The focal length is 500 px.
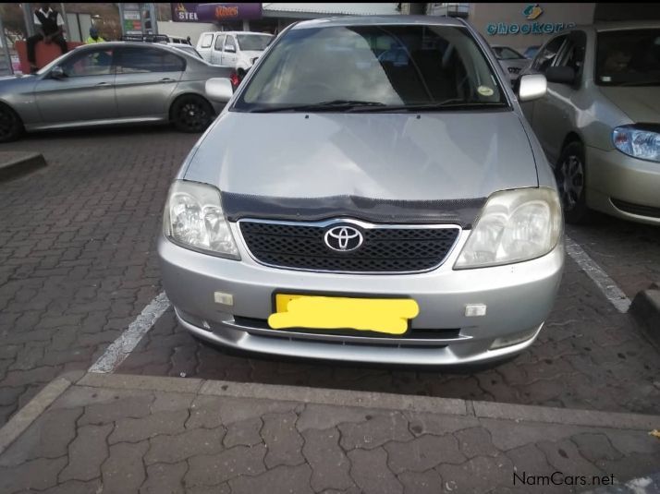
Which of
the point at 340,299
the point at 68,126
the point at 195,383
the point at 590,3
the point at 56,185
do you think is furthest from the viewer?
the point at 590,3

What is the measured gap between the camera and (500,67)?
3092 millimetres

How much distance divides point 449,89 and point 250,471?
90.3 inches

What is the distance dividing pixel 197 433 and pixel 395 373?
40.0 inches

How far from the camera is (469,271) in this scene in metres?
1.89

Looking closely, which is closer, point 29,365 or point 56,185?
point 29,365

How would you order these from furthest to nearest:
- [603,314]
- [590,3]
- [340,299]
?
[590,3]
[603,314]
[340,299]

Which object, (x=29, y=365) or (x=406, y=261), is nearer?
(x=406, y=261)

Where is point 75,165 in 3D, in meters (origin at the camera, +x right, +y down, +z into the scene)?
(-3.38, -1.08, 6.61)

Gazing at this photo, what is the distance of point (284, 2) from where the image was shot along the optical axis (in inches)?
1205

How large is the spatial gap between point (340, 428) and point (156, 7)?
86.6ft

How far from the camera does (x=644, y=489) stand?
1.75 metres

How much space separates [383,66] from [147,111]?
19.8 ft

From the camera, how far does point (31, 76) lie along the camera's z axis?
7.60 m

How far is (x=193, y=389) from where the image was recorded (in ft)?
7.25

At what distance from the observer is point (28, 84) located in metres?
7.51

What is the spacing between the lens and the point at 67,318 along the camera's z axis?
303 centimetres

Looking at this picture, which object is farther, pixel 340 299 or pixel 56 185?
pixel 56 185

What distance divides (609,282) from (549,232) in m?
1.69

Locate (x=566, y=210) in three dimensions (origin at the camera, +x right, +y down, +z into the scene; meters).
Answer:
(2.03, -0.32, 4.29)

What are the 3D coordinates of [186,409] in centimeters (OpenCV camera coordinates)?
(-61, 69, 211)

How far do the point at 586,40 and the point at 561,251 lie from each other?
3.38m

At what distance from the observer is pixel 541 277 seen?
1.94 metres
